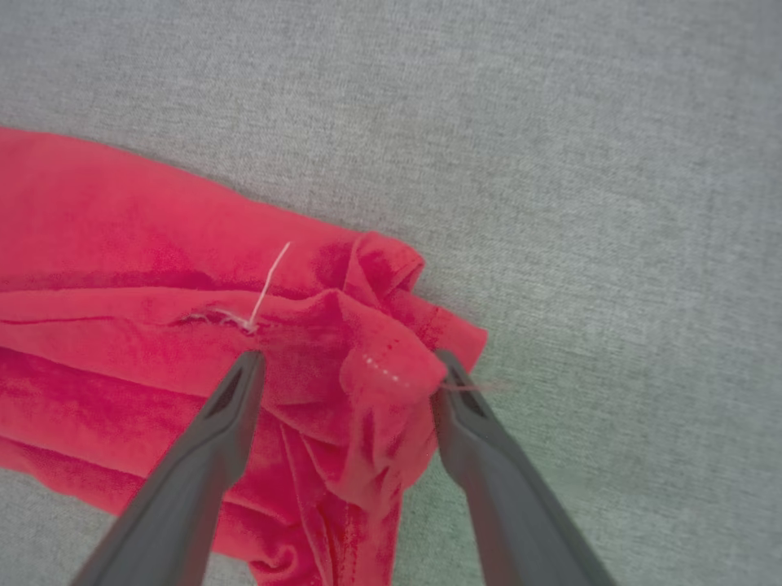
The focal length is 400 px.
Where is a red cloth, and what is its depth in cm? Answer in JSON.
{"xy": [37, 263], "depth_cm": 13.9}
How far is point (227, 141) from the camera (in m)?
0.148
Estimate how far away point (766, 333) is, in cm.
12.2
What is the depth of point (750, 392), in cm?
12.0
